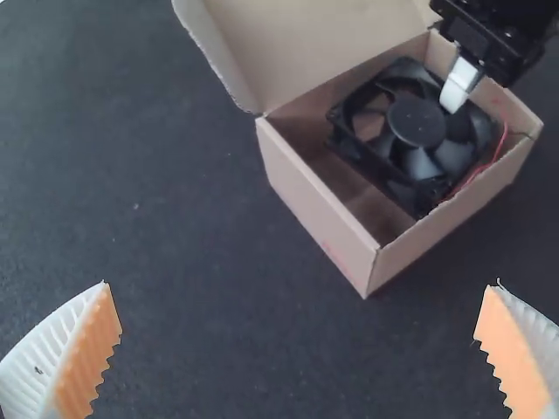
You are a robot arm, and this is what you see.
depth from camera for the fan at (411, 140) 31.1 cm
How far off is the fan at (411, 140) from the point at (424, 214)? 5.6 cm
I want to know how far the point at (474, 257) is from the camera. 36.6 cm
What's the range from the camera to the point at (123, 330)? 34.9 cm
Please tell me the depth of the point at (424, 214) as seen from the camera. 33.4 cm
What depth does the camera see the point at (448, 187) at? 32.1 cm
how much farther is the point at (24, 168) compared to the point at (32, 367) 34.1 cm
how about the point at (425, 179), is it farther than 10 cm from the camera
(yes/no) yes
